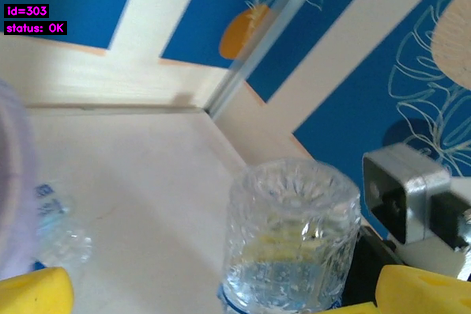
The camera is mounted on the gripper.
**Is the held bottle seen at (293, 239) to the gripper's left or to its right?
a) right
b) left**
a)

